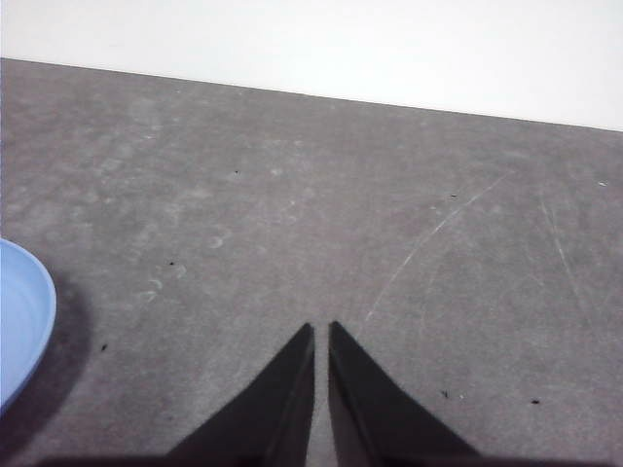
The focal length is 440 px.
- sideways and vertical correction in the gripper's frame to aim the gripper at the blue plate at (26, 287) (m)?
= left: 0.176 / down: 0.055
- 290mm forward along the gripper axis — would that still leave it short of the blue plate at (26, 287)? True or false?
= False.
